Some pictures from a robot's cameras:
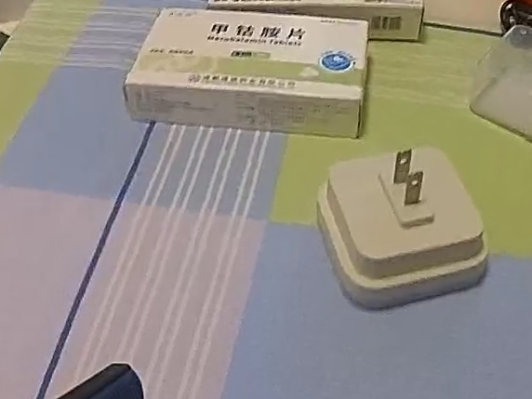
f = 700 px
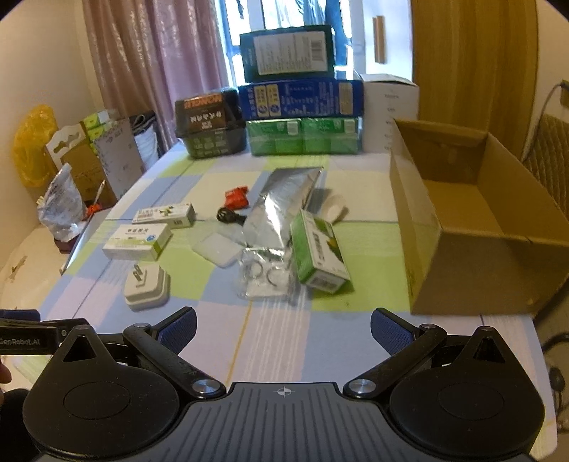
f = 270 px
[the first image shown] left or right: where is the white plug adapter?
right
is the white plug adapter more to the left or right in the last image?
left
